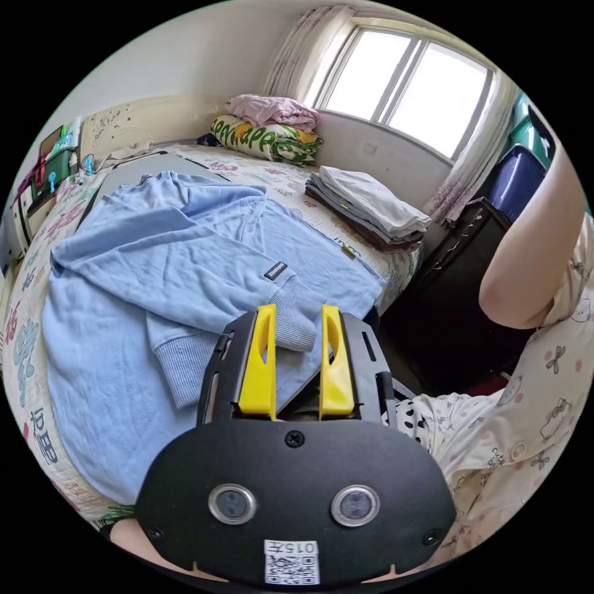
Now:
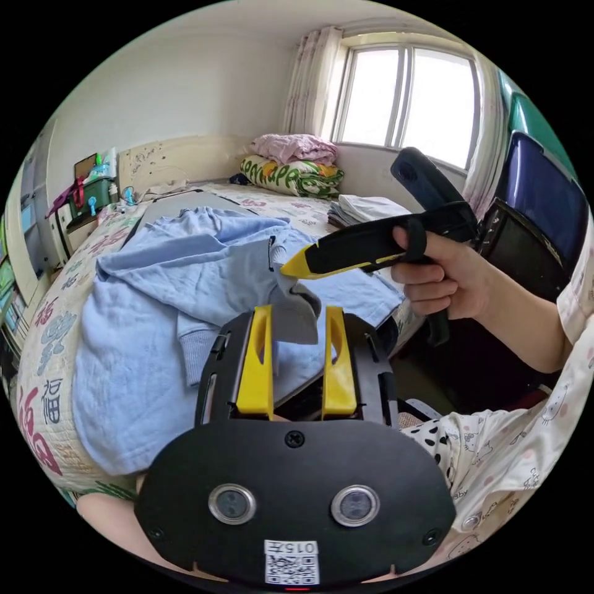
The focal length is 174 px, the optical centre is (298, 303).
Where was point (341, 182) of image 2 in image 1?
[319, 150]
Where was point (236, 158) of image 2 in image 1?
[206, 118]
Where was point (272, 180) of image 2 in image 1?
[245, 142]
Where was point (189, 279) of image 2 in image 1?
[154, 268]
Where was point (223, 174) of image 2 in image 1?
[190, 135]
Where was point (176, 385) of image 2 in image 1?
[163, 408]
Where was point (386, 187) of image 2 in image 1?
[366, 162]
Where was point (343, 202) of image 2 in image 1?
[324, 173]
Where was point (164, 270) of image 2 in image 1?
[124, 255]
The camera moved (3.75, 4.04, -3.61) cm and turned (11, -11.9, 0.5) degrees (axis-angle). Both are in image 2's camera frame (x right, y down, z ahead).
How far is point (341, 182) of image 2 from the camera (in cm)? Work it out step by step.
Match in image 1: (319, 150)
Lens distortion: too large to triangulate
Estimated depth ~ 173.1 cm
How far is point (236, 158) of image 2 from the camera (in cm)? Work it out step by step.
Match in image 1: (206, 118)
Lens distortion: too large to triangulate
Estimated depth ~ 199.5 cm
